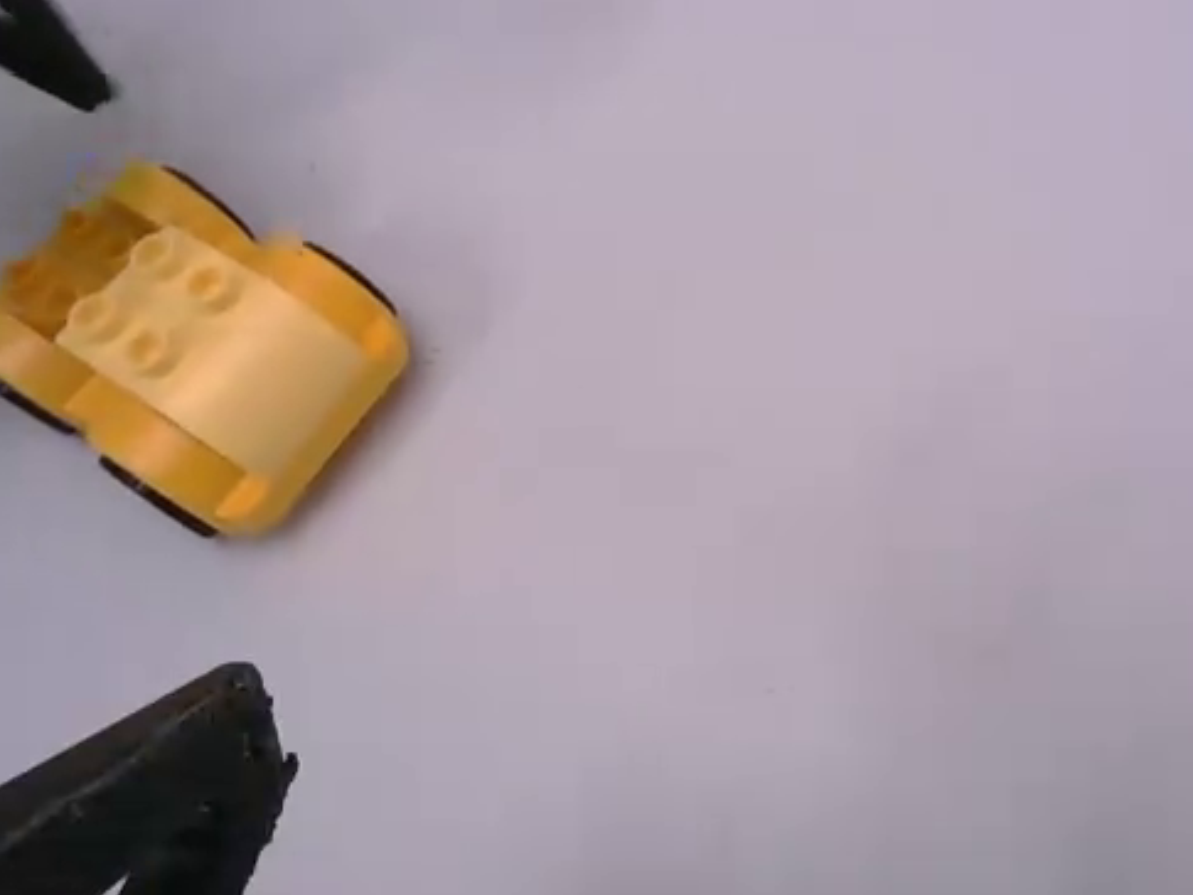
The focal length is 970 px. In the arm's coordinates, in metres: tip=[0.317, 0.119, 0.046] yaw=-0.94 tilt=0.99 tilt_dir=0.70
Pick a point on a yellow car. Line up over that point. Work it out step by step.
Yellow car: at (207, 355)
Going straight down, the gripper lands at: (797, 804)
Error right in the image ≈ -0.106 m
Error up in the image ≈ 0.074 m
Image right, in the arm's axes = (cos(yaw), sin(yaw)) = (cos(-0.94), sin(-0.94)) = (0.590, -0.808)
Image up, in the arm's axes = (-sin(yaw), cos(yaw)) = (0.808, 0.590)
Move = error right * image right + error up * image up = -0.106 * (0.590, -0.808) + 0.074 * (0.808, 0.590) = (-0.003, 0.129) m
Target = tip + move = (0.317, 0.119) + (-0.003, 0.129) = (0.314, 0.248) m
Distance to move = sqrt((-0.003)^2 + 0.129^2) = 0.129 m
Lined up to begin with (within 0.02 m)? 0.129 >= 0.02, so no
